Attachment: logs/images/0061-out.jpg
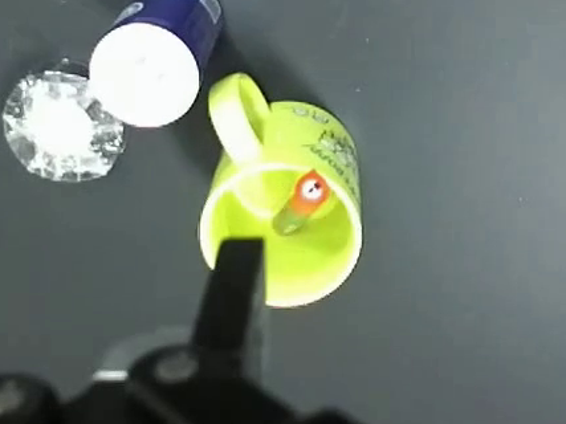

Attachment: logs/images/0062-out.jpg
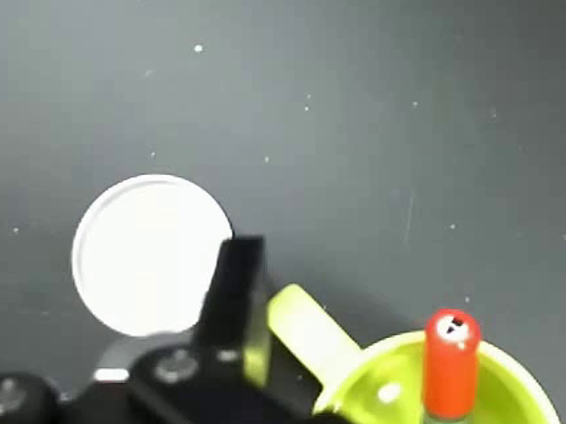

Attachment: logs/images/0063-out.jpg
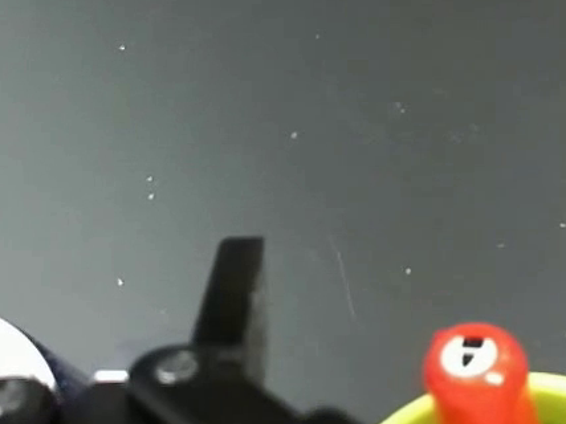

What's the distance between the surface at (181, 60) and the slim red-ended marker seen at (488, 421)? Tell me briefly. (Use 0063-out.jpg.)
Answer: ~19.5 centimetres
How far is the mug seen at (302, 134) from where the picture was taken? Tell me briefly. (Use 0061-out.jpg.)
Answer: Approximately 54.6 centimetres.
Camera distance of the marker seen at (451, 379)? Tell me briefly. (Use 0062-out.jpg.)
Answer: I'd estimate 29.7 centimetres.
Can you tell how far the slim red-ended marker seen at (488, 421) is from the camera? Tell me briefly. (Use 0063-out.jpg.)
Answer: That's 15.8 centimetres.
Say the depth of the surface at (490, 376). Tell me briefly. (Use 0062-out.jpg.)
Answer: 32.5 centimetres from the camera.
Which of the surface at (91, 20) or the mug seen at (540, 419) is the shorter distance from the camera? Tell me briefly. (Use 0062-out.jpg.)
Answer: The nearer one is the mug seen at (540, 419).
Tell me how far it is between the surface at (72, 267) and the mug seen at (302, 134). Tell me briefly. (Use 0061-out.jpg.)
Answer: About 20.0 centimetres, straight-line.
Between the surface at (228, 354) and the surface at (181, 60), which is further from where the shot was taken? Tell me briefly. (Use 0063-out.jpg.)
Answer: The surface at (181, 60) is deeper.
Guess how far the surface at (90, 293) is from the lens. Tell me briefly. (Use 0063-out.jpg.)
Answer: Somewhere near 29.6 centimetres.
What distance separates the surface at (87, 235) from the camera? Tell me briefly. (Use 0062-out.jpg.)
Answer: It's 32.2 centimetres away.
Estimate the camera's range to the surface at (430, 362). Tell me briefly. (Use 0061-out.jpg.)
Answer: Depth: 67.6 centimetres.
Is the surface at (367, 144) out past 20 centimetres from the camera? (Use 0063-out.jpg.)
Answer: Yep.
